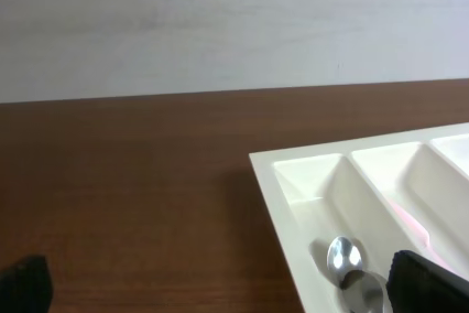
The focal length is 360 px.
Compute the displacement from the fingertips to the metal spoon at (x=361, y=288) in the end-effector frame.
10.3 cm right, 13.8 cm down, 11.9 cm forward
